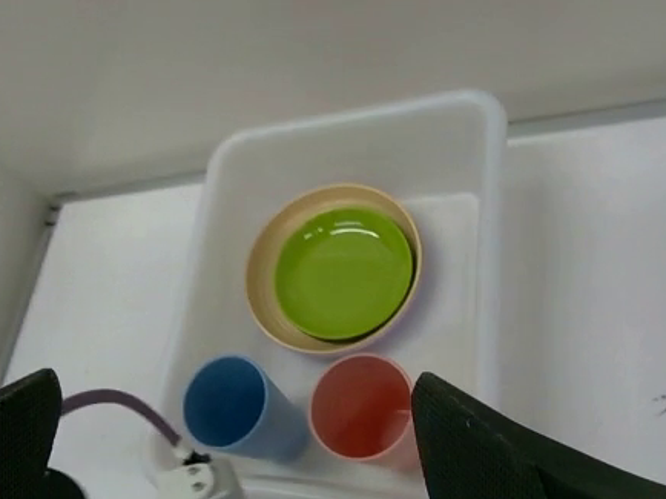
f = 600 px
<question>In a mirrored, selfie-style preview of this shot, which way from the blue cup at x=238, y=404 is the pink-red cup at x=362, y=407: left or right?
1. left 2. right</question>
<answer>1.</answer>
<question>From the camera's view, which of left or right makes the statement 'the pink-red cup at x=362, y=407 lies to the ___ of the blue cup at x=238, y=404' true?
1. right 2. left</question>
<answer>1.</answer>
